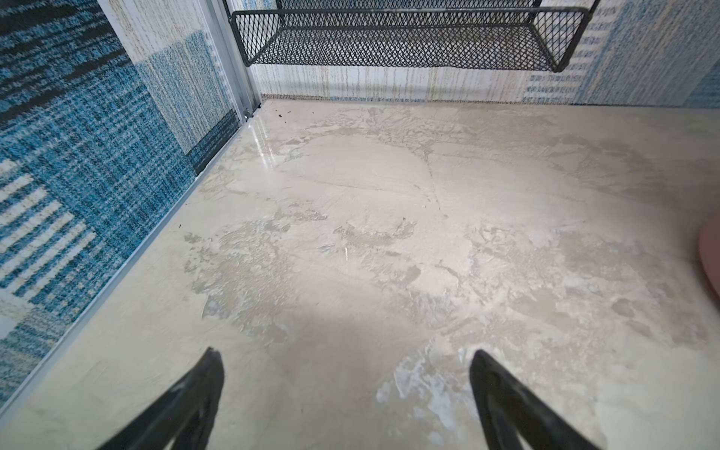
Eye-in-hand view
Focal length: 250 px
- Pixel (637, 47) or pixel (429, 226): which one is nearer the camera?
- pixel (429, 226)
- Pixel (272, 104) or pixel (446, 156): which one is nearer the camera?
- pixel (446, 156)
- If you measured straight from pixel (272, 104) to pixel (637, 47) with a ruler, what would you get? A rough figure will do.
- 20 in
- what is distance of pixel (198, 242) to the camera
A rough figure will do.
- 10 in
